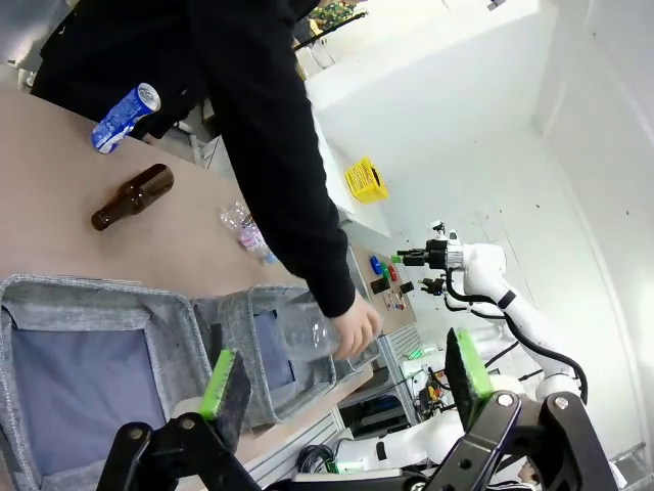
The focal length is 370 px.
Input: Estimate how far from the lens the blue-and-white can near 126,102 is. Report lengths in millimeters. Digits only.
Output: 462
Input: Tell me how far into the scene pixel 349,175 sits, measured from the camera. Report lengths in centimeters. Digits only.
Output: 251.0
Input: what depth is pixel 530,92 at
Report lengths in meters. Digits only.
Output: 2.564
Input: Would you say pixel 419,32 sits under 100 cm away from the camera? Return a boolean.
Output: false
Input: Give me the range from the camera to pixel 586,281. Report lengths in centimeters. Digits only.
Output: 264.8
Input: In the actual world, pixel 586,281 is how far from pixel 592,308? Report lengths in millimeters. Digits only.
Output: 239
